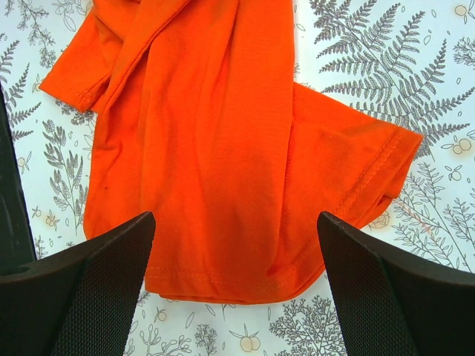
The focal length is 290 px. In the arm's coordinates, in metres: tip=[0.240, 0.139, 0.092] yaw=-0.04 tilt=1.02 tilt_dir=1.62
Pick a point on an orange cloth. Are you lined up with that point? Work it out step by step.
Orange cloth: at (211, 142)
Spot straight below the gripper: (248, 220)
Offset right in the picture ≈ -0.027 m
Offset up in the picture ≈ 0.058 m
Picture right, in the arm's axes = (cos(yaw), sin(yaw)) = (cos(-0.04), sin(-0.04)) = (0.999, -0.040)
Picture up, in the arm's axes = (-sin(yaw), cos(yaw)) = (0.040, 0.999)
Move = offset right · picture right + offset up · picture up = -0.027 · (0.999, -0.040) + 0.058 · (0.040, 0.999) = (-0.025, 0.059) m
New position = tip + move = (0.240, 0.139) + (-0.025, 0.059) = (0.215, 0.198) m
Length of the move = √((-0.025)² + 0.059²) = 0.064 m
Lined up (within 0.02 m)? 0.064 ≥ 0.02, so no
